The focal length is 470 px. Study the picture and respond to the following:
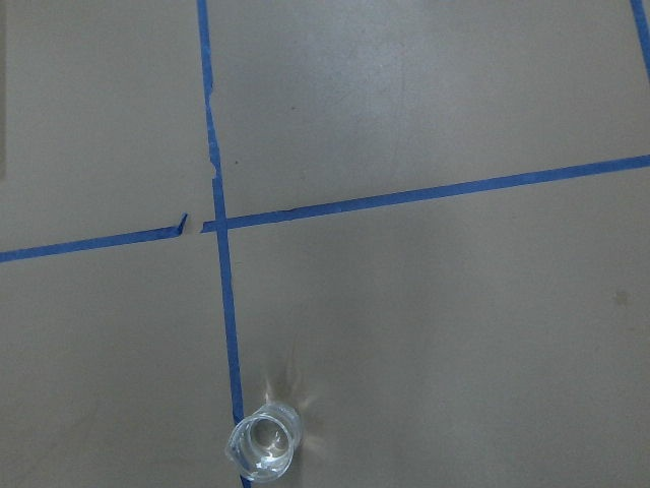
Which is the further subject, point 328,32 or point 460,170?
point 328,32

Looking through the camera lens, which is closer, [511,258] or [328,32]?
[511,258]

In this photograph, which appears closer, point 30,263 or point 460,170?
point 460,170

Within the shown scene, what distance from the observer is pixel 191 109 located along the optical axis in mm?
458

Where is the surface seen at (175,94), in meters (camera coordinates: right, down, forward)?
(-0.149, -0.146, 0.462)

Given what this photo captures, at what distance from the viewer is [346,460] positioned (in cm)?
40.2

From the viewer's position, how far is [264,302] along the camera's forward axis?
426 millimetres

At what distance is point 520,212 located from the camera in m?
0.410

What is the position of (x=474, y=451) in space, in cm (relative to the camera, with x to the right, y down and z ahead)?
(12.4, 17.4, 39.0)

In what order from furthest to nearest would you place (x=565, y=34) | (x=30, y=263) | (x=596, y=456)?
(x=30, y=263) → (x=565, y=34) → (x=596, y=456)

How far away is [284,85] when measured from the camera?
17.71 inches

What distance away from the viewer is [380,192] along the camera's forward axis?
42.6 cm

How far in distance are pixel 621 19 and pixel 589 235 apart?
0.199 m

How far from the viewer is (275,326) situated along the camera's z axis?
1.386ft

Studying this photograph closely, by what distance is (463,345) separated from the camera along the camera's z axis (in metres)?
0.402

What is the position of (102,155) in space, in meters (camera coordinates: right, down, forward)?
(-0.221, -0.086, 0.463)

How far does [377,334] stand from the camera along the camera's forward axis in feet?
1.349

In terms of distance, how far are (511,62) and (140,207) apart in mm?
371

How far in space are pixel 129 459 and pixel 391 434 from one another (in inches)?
9.31

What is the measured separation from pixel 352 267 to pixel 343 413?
0.126m

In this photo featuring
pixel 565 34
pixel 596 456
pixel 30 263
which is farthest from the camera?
pixel 30 263

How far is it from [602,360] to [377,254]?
0.205m

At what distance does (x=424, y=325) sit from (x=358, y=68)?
245mm
